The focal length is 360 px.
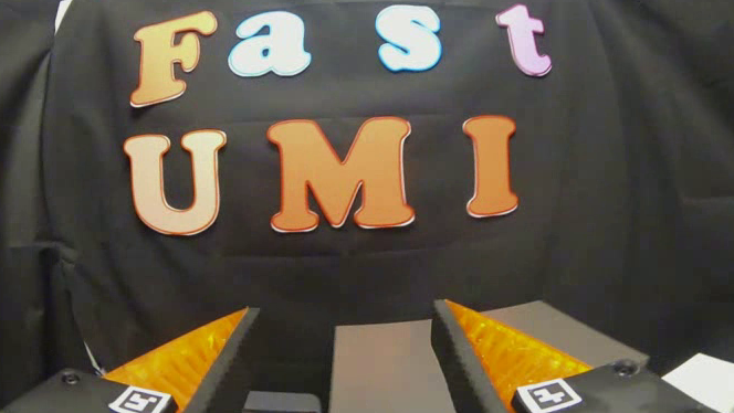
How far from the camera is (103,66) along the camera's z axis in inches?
31.29

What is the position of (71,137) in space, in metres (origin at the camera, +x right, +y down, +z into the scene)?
(-0.857, -0.201, 0.777)

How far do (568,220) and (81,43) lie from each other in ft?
5.168

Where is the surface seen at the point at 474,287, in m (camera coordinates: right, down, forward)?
(0.256, 0.226, 0.820)

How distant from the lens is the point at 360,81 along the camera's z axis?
2.713 feet

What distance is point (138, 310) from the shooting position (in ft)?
2.602

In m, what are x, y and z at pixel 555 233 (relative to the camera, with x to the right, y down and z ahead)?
(0.487, 0.092, 0.851)

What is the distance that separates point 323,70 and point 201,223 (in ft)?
1.706

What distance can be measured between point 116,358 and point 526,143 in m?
1.327

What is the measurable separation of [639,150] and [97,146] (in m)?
1.559

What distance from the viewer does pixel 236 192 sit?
79.7cm

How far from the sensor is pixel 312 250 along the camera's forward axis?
31.54 inches

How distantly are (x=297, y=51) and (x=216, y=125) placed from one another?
0.299m

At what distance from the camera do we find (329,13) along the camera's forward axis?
0.829 m

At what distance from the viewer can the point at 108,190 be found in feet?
2.598

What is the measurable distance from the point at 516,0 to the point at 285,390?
140.5 centimetres

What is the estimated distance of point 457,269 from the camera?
818 mm

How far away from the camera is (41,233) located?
2.408ft
